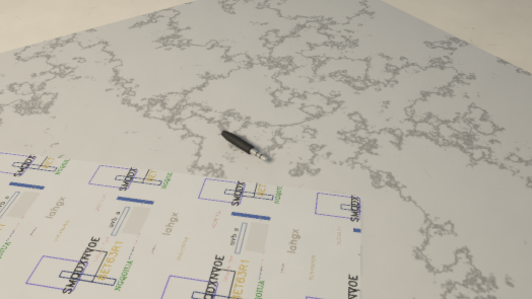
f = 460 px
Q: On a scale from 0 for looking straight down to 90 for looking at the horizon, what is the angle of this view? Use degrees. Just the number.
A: 48
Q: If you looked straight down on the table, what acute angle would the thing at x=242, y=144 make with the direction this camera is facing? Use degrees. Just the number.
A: 48
